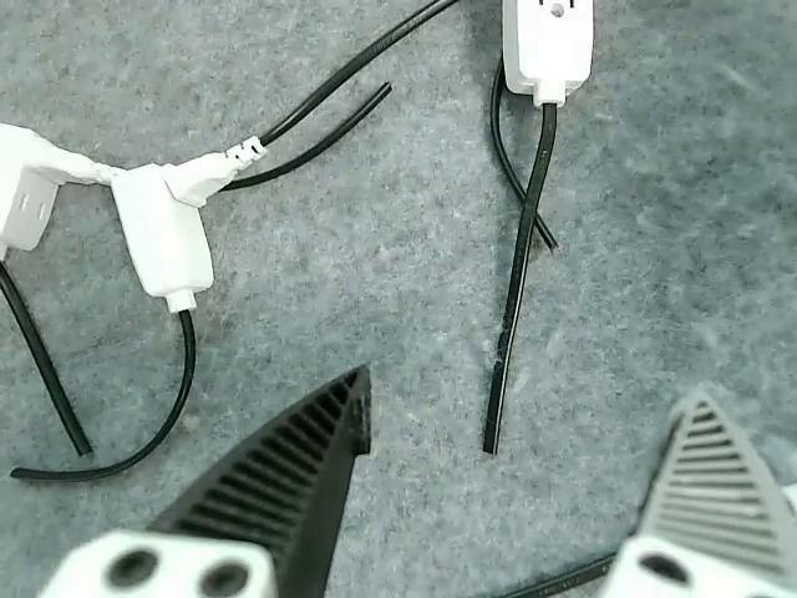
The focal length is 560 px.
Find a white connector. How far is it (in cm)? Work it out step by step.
Pixel: (549, 34)
Edges: (503, 53), (592, 53)
Size in pixels = 592 − 503 = 89 px
Actual size ≈ 3.1 cm
Distance = focal length × actual size / size in pixels = 560 × 3.1 / 89 = 19.5 cm
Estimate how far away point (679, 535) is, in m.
0.080
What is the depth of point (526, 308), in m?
0.207
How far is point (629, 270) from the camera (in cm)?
20.3
